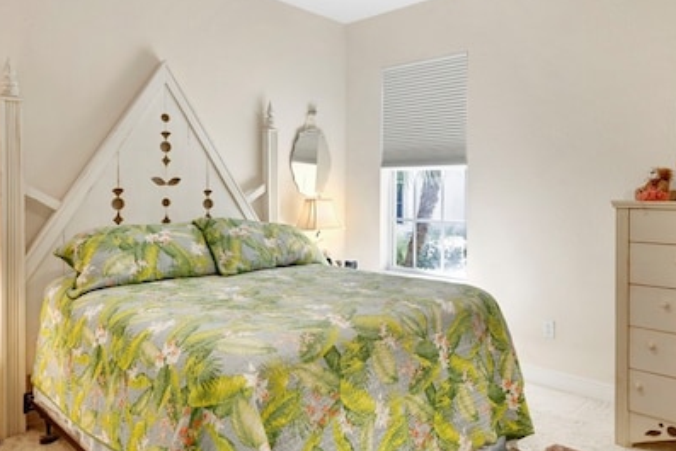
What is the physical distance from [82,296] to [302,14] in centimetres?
274

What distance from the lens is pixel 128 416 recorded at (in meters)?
1.88

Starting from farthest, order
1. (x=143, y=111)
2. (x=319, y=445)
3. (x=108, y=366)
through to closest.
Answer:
(x=143, y=111) > (x=108, y=366) > (x=319, y=445)

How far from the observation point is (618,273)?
244cm

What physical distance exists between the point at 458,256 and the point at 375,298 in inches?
75.2

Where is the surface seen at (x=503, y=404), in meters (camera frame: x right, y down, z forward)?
(0.76, 0.81, 2.33)

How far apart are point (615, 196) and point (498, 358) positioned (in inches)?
52.5

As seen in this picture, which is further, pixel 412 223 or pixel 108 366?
pixel 412 223

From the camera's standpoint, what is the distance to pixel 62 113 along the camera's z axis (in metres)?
3.13

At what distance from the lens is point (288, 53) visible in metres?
4.13

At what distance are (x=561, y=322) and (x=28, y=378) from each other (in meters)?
3.03

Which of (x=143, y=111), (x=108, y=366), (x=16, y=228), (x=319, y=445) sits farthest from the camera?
(x=143, y=111)

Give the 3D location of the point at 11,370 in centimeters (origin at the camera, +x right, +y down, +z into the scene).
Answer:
(-160, 72, 287)

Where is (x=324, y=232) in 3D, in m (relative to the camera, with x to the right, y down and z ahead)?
(-0.09, 0.05, 4.45)

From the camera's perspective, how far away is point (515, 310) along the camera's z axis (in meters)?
3.48

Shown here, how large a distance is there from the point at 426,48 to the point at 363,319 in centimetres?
268

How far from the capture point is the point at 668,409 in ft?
7.52

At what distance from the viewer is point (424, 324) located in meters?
2.06

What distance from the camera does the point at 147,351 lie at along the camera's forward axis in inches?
72.4

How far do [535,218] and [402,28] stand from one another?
1859 millimetres

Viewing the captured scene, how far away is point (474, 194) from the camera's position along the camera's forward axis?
3.68 meters

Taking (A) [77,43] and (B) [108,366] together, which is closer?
(B) [108,366]

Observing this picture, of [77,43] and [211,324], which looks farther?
[77,43]
